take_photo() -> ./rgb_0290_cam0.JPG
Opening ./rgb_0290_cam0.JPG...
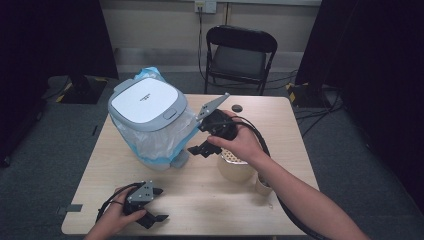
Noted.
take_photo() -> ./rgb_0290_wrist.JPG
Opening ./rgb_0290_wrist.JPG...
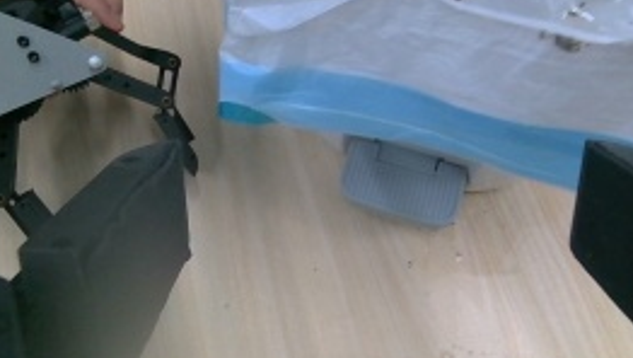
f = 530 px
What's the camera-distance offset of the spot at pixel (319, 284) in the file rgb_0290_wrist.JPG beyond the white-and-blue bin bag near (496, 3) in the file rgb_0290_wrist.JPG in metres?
0.179

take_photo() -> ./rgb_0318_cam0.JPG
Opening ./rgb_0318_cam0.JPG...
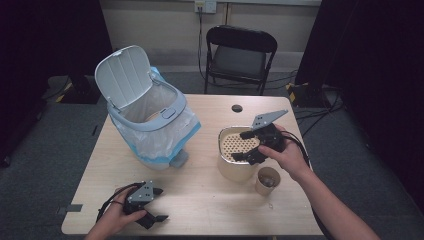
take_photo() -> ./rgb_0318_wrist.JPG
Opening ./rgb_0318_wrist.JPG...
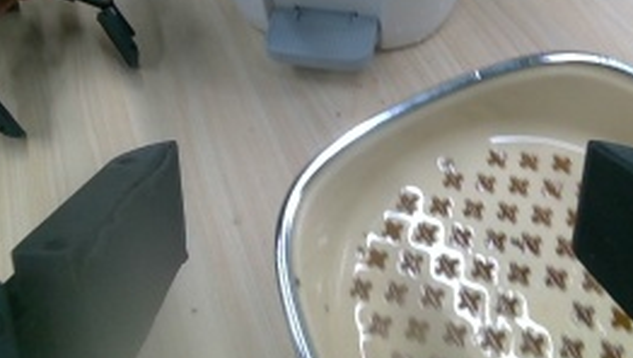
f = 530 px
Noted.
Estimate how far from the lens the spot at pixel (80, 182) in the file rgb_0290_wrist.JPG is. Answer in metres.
0.332

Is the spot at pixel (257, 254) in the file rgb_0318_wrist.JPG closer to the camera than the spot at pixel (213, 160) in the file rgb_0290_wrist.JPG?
yes

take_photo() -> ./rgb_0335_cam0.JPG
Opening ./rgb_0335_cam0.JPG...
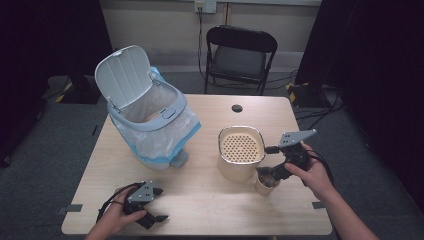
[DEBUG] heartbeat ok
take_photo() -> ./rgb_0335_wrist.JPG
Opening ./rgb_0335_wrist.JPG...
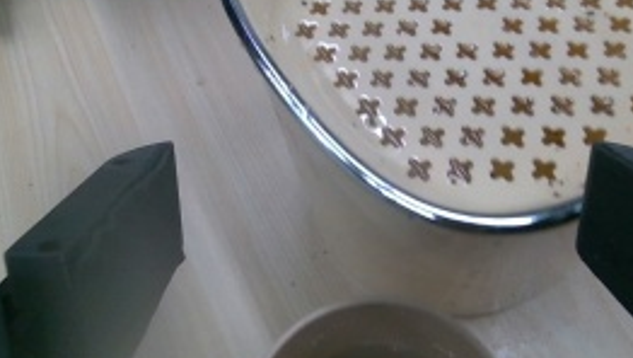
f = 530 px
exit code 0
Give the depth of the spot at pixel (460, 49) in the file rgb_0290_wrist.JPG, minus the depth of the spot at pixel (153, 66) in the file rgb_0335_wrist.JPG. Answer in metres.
-0.172

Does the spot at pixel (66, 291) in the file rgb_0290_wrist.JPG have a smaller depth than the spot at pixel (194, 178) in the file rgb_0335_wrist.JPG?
yes

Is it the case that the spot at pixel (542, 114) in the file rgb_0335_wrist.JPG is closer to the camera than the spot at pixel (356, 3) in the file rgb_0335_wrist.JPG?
yes

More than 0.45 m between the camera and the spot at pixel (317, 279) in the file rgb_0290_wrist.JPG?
no

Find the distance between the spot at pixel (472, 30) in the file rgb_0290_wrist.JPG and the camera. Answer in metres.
0.133

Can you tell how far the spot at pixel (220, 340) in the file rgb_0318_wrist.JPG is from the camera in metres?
0.269

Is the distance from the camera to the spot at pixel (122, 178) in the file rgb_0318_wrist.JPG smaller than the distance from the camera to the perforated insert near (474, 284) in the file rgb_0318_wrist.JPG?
yes

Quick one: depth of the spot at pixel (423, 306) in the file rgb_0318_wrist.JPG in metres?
0.165

